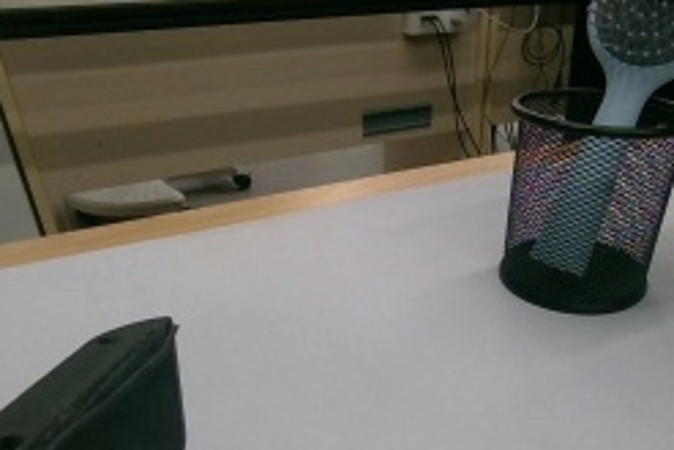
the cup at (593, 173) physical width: 8 centimetres
